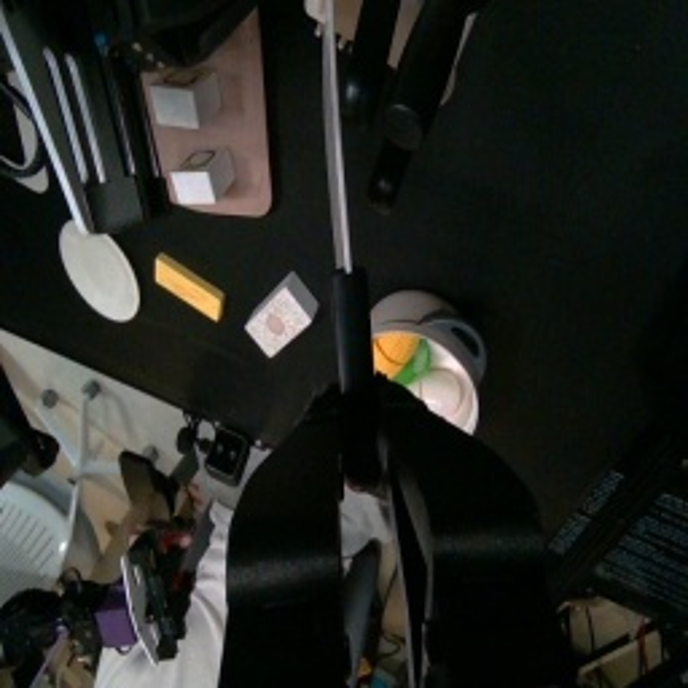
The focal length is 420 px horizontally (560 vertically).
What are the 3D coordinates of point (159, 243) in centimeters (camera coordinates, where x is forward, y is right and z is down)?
(43.9, -19.1, -8.0)

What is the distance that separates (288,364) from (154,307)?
17.5 centimetres

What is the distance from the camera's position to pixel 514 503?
0.073 meters

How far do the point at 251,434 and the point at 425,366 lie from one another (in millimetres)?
273

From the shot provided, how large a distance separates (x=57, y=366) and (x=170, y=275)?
242.5 cm

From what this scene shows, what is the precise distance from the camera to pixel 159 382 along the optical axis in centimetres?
57.8

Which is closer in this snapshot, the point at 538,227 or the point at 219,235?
the point at 538,227

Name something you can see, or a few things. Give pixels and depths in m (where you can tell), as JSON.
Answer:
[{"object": "cleaver", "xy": [337, 192]}, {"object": "white plate", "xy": [103, 267], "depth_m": 0.482}]

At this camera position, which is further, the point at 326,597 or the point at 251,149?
the point at 251,149

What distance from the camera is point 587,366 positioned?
33.9 cm

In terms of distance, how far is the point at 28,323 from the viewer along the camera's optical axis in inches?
25.00

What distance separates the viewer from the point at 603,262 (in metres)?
0.294

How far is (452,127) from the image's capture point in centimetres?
28.6

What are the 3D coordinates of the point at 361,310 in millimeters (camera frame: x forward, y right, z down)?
(125, 5, -8)

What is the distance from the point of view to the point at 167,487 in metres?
1.059

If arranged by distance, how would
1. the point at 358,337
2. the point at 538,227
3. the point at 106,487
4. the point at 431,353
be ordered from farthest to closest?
the point at 106,487 > the point at 431,353 > the point at 538,227 > the point at 358,337

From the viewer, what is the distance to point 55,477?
2.194m

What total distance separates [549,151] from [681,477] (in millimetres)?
249
